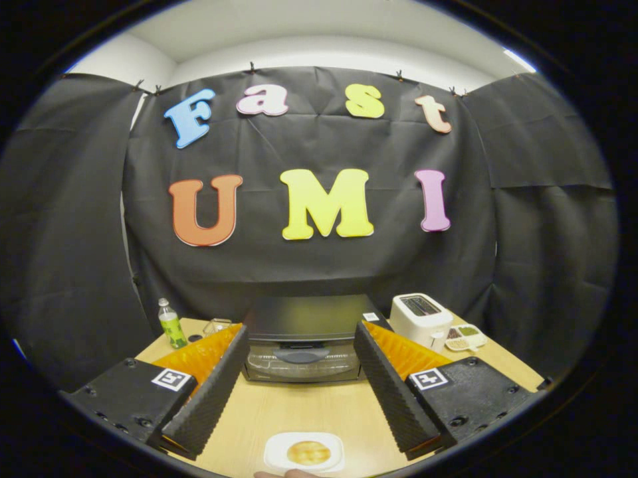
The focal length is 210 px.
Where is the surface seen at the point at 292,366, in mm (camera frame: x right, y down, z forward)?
(-51, 311, 375)

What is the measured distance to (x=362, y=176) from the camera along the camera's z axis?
82.3 centimetres

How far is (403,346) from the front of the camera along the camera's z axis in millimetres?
102

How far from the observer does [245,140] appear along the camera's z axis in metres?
0.765

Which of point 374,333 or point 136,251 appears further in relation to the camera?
point 136,251

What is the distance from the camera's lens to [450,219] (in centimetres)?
82.8

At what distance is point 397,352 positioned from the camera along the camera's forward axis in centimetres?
9.6

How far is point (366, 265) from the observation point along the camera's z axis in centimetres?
78.9

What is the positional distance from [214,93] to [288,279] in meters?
1.104

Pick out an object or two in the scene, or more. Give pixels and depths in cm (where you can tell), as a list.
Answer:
- toaster oven [304, 340]: 36.3 cm
- green-labelled bottle [171, 325]: 45.2 cm
- white toaster [419, 318]: 45.8 cm
- small white plate [304, 453]
- clear glass [216, 325]
- pale wooden counter [305, 411]

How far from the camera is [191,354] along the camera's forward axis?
0.279 ft

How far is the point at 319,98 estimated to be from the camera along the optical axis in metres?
0.790

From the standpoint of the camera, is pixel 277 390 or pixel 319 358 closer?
pixel 319 358

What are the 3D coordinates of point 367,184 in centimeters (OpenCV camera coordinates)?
(19.7, -25.3, 82.3)

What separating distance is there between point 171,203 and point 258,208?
38.8 centimetres

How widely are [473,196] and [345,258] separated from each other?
0.749m

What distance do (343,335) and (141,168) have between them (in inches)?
42.12

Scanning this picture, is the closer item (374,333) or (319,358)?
(374,333)
